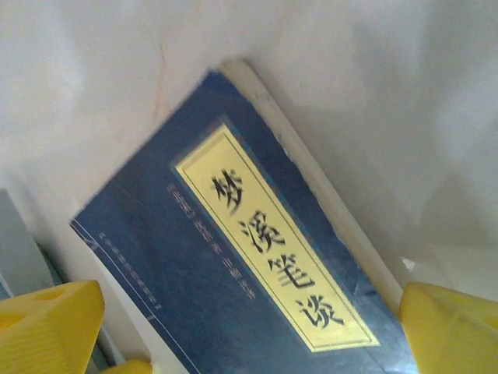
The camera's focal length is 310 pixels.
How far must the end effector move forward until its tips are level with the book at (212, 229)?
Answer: About 1.1 inches.
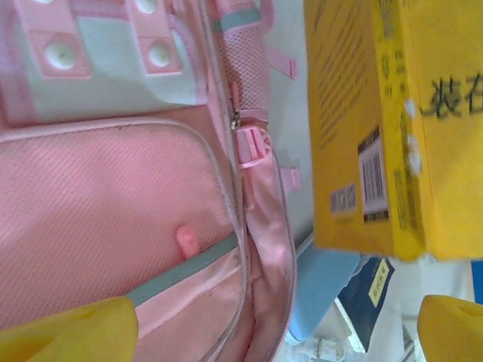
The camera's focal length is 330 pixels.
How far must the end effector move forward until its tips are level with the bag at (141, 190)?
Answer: About 4.1 inches.
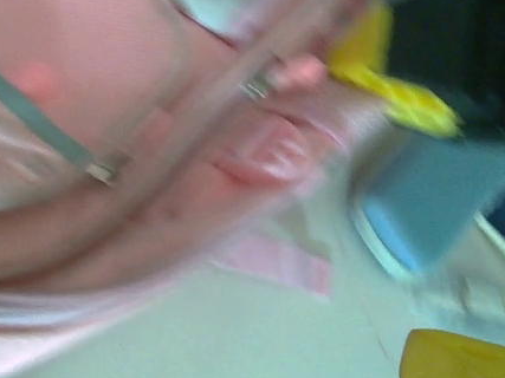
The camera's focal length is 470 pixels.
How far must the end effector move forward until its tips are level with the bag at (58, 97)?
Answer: About 4.9 inches.
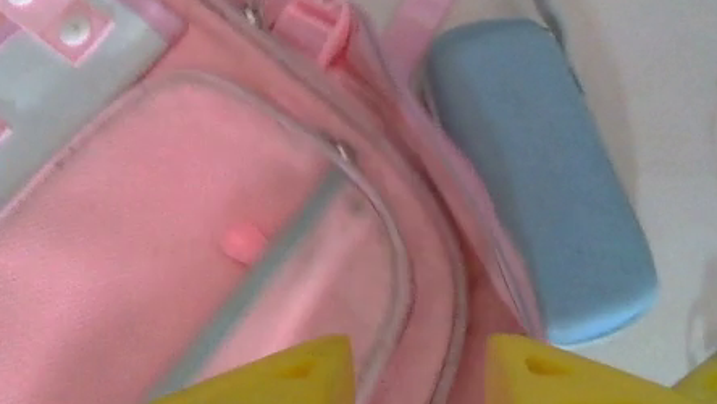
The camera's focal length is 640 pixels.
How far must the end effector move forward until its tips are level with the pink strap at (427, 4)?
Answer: About 12.2 inches.
